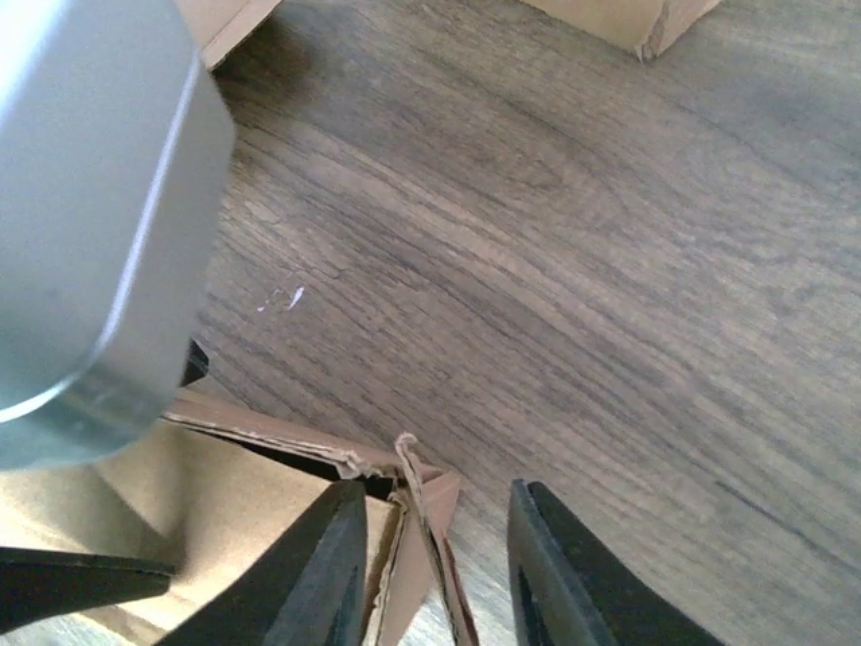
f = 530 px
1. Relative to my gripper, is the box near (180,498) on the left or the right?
To center on the box near (180,498), the arm must translate left.
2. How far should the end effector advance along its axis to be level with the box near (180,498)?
In the gripper's forward direction, the gap from the tips to the box near (180,498) measures 2.3 cm.
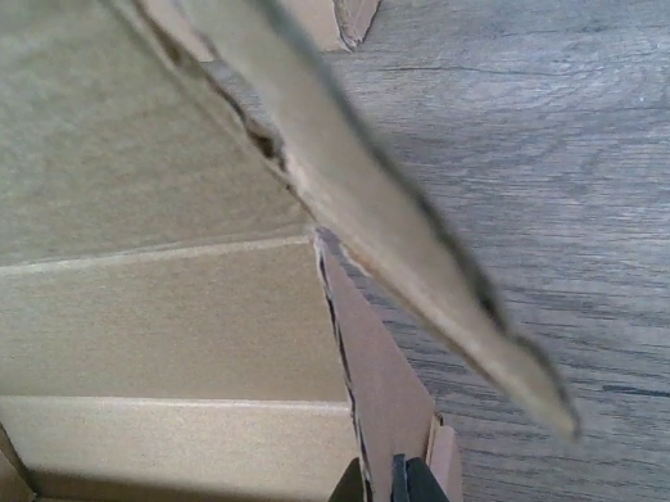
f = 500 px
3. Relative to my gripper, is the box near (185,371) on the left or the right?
To center on the box near (185,371), the arm must translate left.
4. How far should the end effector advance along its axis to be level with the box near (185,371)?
In the gripper's forward direction, the gap from the tips to the box near (185,371) measures 4.6 cm.
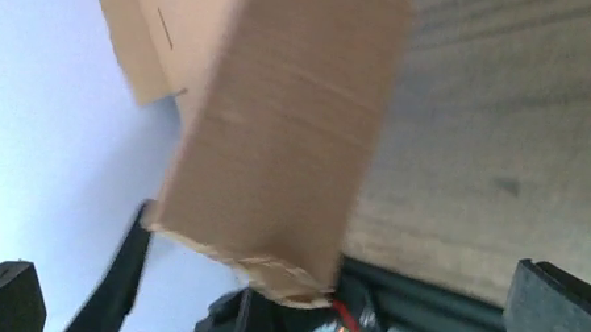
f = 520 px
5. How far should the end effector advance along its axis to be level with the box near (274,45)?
In the gripper's forward direction, the gap from the tips to the box near (274,45) measures 6.6 cm.
